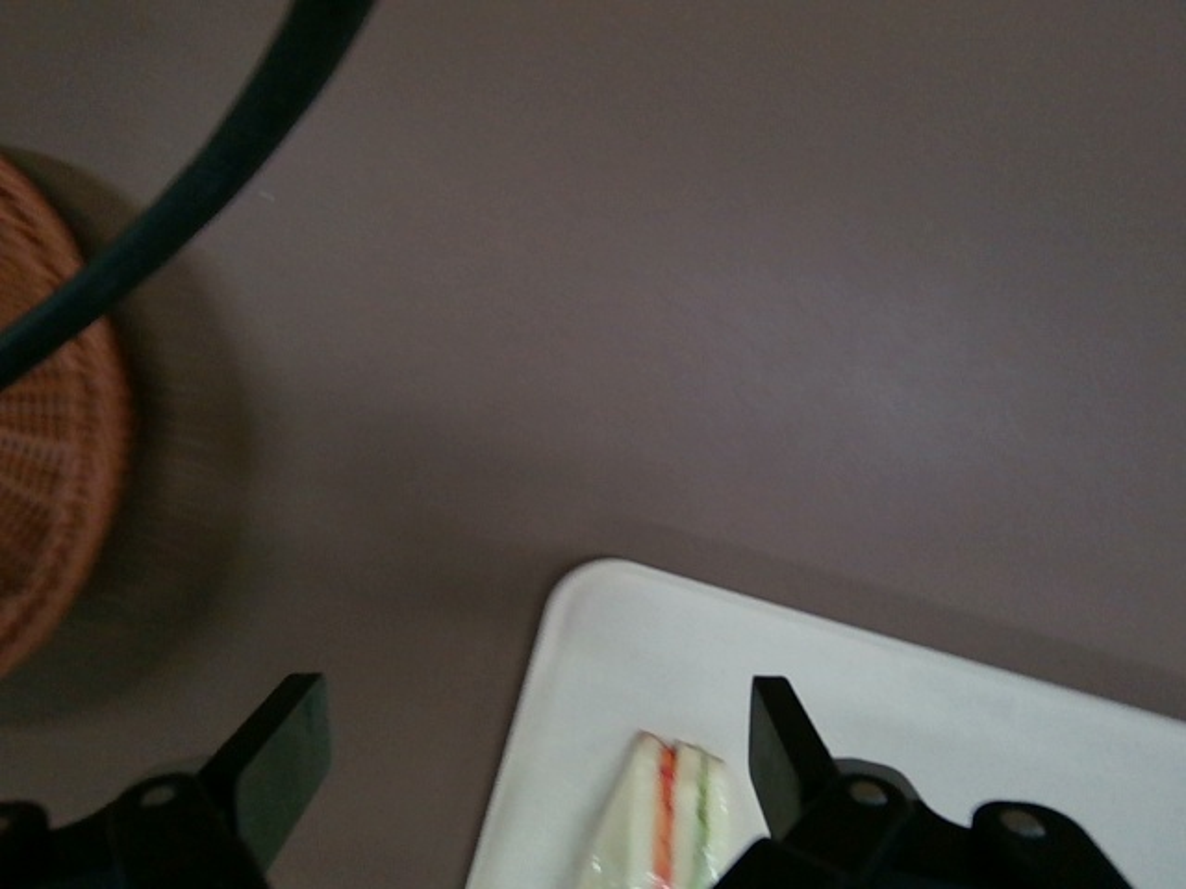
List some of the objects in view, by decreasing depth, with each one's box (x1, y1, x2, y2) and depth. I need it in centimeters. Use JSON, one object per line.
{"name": "white tray", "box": [467, 561, 1186, 889], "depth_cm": 35.3}
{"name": "brown wicker basket", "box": [0, 157, 133, 676], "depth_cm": 34.3}
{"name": "wrapped sandwich", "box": [578, 733, 732, 889], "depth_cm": 33.4}

